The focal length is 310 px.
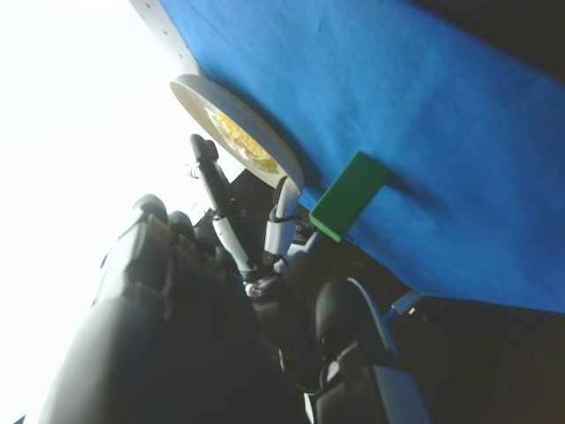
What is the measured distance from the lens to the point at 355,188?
0.199 meters

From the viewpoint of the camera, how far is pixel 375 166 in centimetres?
19.9

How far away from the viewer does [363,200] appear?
0.198 m

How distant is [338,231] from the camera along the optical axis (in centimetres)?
19.4
